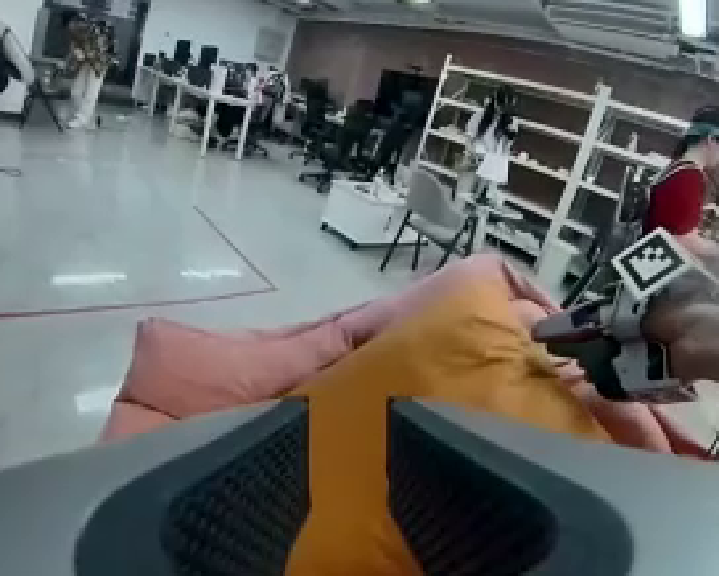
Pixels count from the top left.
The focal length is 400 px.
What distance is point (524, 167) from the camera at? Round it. 408 centimetres
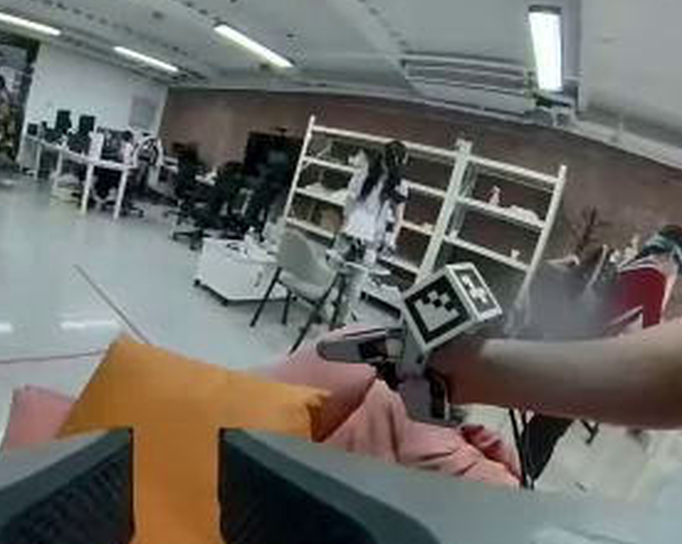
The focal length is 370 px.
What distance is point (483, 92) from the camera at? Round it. 380 centimetres
